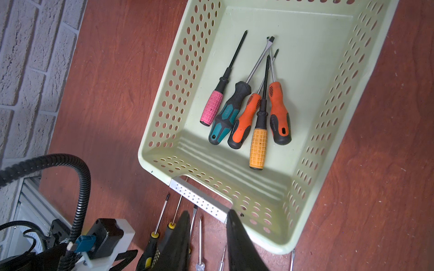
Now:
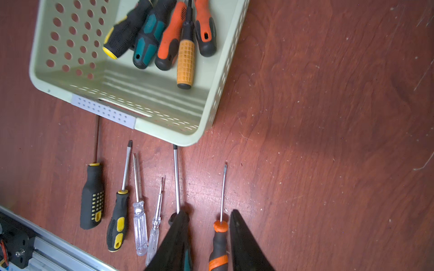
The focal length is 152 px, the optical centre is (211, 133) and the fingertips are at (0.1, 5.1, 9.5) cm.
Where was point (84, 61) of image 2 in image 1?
[169, 135]
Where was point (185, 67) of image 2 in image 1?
[260, 153]
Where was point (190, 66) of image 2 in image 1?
[264, 152]
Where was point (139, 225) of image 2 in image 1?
out of view
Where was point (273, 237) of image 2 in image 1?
out of view
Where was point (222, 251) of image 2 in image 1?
out of view
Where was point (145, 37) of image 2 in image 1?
[222, 122]
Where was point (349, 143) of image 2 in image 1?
out of view
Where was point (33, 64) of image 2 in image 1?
[141, 146]
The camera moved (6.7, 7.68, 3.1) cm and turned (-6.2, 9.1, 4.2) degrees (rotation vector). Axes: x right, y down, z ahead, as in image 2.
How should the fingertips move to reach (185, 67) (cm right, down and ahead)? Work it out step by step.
Same point in image 1: (260, 153)
Lens distortion: small, but non-square pixels can throw off triangulation
Depth by eye ≈ 19.3 cm
Right of the camera ≈ -3.2 cm
Down from the camera ≈ -7.9 cm
From the fingertips = (right, down, depth) - fingertips = (-3.2, -7.9, 19.3) - (0.1, 5.1, 9.5) = (-3.3, -13.0, 9.8) cm
If I closed now, would that point be between the fingertips? no
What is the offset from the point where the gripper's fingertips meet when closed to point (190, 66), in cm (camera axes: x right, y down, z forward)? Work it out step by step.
Same point in image 1: (264, 152)
Lens distortion: small, but non-square pixels can throw off triangulation
Depth by eye ≈ 19.5 cm
Right of the camera ≈ -2.6 cm
Down from the camera ≈ -8.1 cm
From the fingertips = (right, down, depth) - fingertips = (-2.6, -8.1, 19.5) - (0.1, 5.1, 9.5) = (-2.7, -13.2, 10.0) cm
If I closed now, would that point be between the fingertips? no
